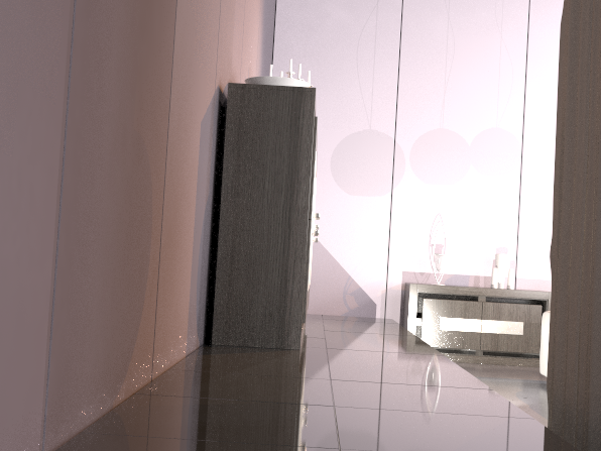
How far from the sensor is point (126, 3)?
75.8 inches

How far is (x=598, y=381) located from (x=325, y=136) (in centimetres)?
496

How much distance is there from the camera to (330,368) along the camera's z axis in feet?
9.93

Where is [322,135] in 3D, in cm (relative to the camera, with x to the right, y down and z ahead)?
(17, -71, 703)

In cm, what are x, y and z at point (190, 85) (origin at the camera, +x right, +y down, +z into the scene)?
(-36, -45, 289)

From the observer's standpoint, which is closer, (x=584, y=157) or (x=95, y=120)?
(x=95, y=120)

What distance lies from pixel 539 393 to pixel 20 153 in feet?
13.9

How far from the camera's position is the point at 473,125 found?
23.0 feet

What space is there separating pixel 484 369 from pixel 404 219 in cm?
141

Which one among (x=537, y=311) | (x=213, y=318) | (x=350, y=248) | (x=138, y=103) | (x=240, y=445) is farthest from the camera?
(x=350, y=248)

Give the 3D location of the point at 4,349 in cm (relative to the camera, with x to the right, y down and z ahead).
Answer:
(-43, 18, 129)

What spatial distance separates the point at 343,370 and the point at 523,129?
4497mm

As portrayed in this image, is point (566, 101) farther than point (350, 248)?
No

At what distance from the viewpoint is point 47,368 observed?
1506 mm

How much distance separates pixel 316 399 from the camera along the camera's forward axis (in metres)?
2.32

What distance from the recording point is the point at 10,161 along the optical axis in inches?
49.8

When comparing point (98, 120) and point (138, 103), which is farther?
point (138, 103)

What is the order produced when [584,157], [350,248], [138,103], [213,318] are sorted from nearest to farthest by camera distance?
1. [138,103]
2. [584,157]
3. [213,318]
4. [350,248]

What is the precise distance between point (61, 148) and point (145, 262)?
841 millimetres

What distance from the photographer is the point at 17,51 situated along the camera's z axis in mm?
1270

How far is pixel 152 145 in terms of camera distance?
2.32m

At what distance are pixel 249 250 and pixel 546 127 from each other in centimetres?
407

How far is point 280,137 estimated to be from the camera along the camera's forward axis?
3.66 m
